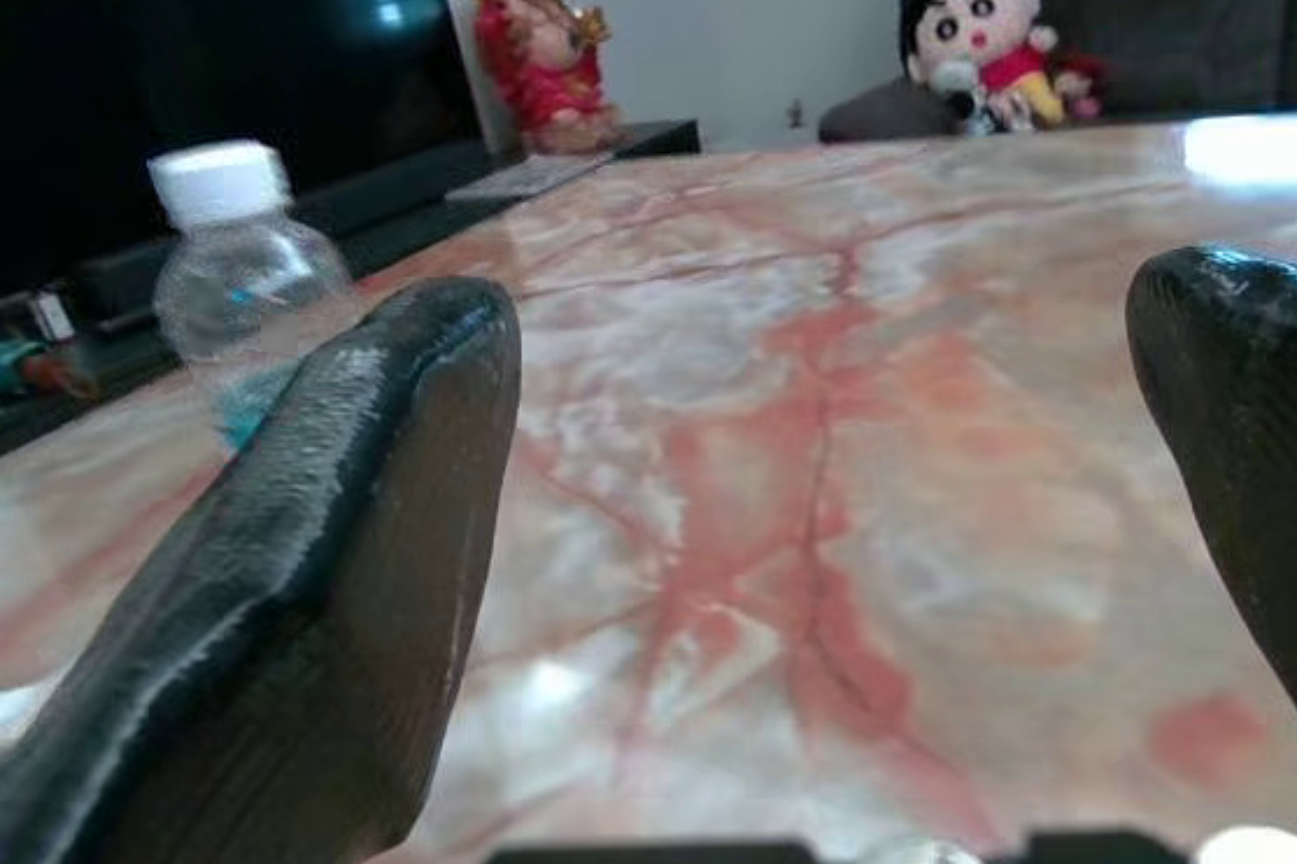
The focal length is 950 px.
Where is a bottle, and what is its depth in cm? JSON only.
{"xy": [250, 289], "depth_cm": 26.3}
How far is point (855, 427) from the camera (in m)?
0.332
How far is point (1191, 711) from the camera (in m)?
0.197
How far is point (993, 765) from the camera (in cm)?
19.2
